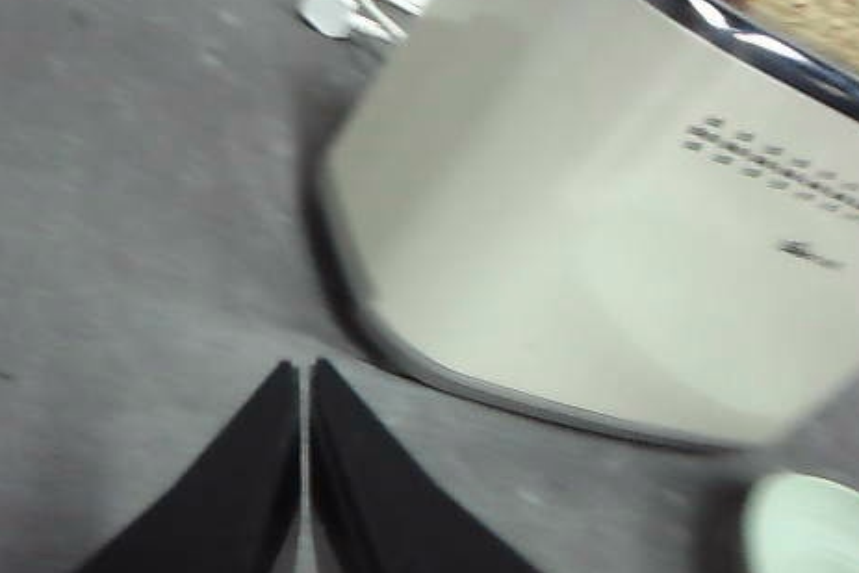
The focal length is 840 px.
Prompt: In this picture, the plate near (813,533) is left of the gripper or right?
Response: right

Prompt: Hey, is the toaster near (602,203) within 140 mm of your fingertips right now?
Response: no

Prompt: gripper pushed 93 mm where it points... still short of the plate near (813,533)?
Response: yes

